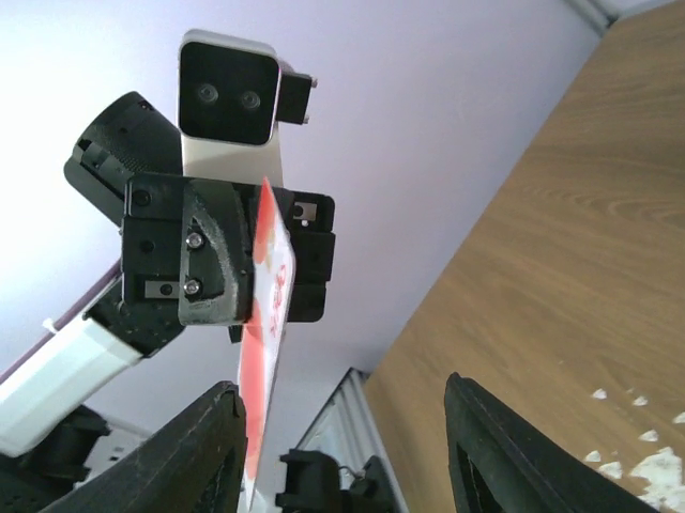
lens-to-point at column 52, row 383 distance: 331 mm
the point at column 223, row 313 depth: 147 mm
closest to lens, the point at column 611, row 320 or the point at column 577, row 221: The point at column 611, row 320
